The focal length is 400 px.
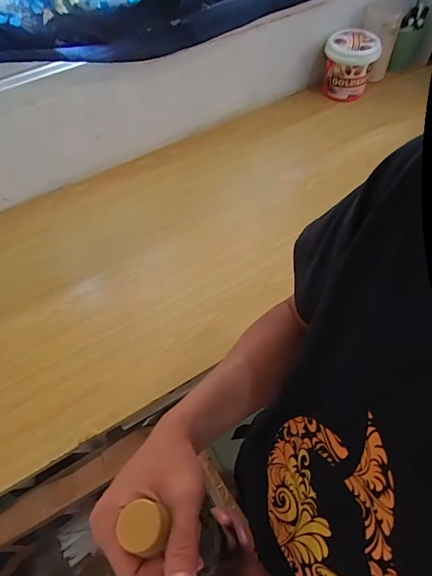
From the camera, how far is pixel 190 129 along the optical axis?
0.945m

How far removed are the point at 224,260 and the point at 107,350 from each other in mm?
282

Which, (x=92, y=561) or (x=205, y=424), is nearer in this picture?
(x=205, y=424)

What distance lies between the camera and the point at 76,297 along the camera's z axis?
2.441 feet

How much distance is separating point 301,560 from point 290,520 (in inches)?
1.42

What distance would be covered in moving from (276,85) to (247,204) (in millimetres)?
354

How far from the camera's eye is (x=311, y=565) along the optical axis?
383mm

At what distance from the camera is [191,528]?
254 mm

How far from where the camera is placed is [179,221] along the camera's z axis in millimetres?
838

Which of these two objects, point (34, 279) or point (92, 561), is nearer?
point (34, 279)

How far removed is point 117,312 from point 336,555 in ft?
1.677

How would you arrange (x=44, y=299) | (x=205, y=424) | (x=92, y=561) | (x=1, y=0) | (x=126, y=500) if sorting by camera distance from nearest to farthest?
1. (x=126, y=500)
2. (x=205, y=424)
3. (x=1, y=0)
4. (x=44, y=299)
5. (x=92, y=561)

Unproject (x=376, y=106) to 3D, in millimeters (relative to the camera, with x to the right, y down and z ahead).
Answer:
(410, -462, 1008)

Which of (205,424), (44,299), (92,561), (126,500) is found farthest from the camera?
(92,561)

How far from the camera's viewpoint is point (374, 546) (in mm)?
297

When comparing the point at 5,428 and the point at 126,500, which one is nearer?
the point at 126,500

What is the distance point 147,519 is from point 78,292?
563 mm

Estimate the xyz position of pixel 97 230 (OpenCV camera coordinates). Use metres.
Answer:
(-0.246, -0.118, 0.819)

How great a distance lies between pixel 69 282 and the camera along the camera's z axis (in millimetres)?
766

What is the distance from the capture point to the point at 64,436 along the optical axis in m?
0.610

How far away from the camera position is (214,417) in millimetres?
374

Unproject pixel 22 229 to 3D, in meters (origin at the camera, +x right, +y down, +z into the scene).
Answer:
(-0.397, -0.120, 0.813)

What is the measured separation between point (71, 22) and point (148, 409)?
0.648 m
